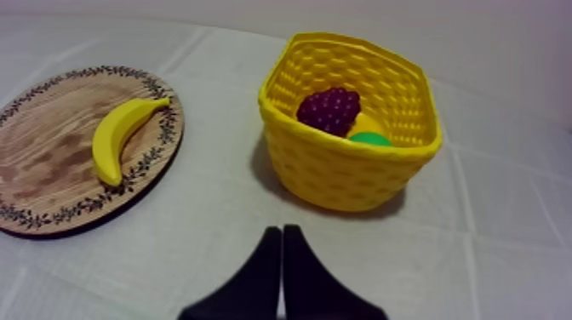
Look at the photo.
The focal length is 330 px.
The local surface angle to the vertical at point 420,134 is 10 degrees.
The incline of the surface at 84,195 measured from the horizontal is 9 degrees.
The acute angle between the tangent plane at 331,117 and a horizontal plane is 35 degrees.
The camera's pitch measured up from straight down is 45 degrees.
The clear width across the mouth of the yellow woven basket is 0.22 meters.
